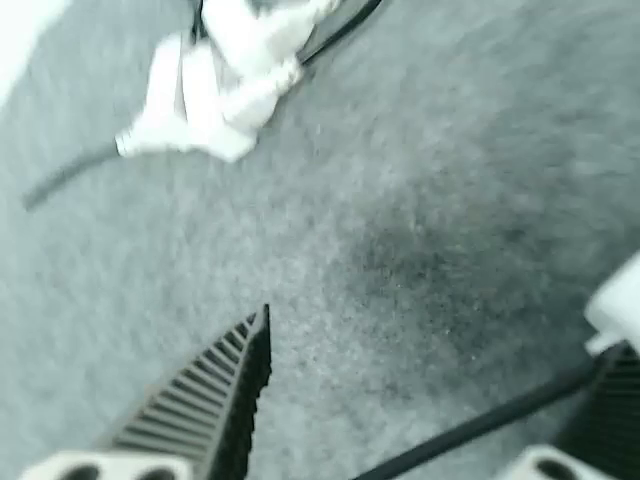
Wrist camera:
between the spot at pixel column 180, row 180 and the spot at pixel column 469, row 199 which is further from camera It's the spot at pixel column 180, row 180.
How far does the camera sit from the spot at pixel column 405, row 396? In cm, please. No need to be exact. About 15 centimetres.
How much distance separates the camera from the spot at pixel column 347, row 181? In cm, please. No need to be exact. Roughly 16 centimetres from the viewpoint.
